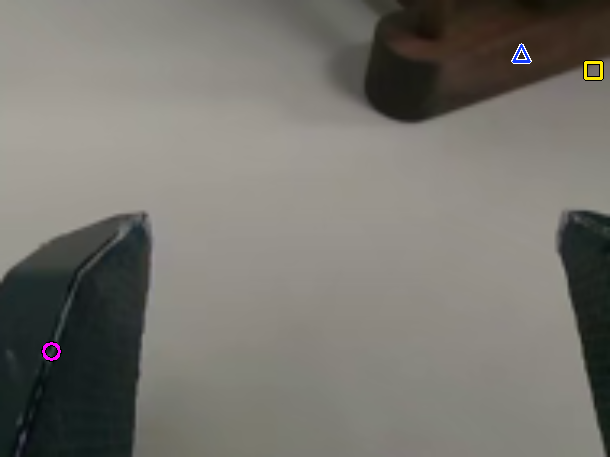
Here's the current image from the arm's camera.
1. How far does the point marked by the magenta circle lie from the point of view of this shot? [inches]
3
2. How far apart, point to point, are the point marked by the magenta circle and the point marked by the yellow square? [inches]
9
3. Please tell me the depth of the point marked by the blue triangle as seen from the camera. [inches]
9
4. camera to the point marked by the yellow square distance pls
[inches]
10
